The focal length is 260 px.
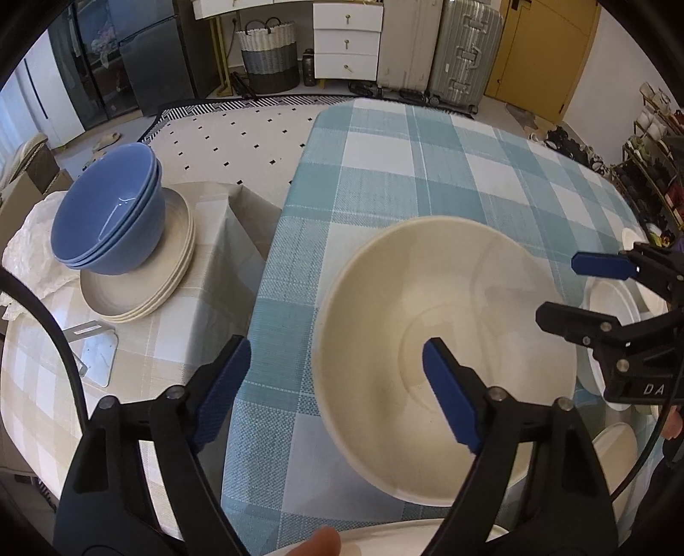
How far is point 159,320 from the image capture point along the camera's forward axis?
295 mm

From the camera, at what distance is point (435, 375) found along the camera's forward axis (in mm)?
94

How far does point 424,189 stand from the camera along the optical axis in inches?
11.16

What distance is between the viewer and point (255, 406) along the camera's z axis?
0.168 metres

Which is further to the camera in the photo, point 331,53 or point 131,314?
point 331,53

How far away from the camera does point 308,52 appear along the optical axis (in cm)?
138.8

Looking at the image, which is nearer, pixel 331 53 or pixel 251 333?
pixel 251 333

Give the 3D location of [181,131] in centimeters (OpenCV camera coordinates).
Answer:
(-99.7, -87.3, 129.2)

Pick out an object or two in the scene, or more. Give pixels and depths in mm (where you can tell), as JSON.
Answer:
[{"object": "large cream bowl", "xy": [445, 342]}, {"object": "blue-checked table", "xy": [428, 171], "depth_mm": 301}, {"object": "metal bracket", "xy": [96, 355]}]

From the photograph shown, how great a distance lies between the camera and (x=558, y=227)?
0.273 m

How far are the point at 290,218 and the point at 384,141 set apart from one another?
0.183 meters

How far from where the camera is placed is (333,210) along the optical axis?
0.854ft

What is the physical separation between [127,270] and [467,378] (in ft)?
1.272

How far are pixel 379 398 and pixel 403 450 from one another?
4.4 centimetres

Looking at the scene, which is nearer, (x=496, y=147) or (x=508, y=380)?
(x=508, y=380)

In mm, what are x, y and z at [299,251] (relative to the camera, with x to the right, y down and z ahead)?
(-35, -14, 235)

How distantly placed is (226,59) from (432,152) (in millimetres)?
2170

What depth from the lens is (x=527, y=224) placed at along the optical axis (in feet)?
0.883
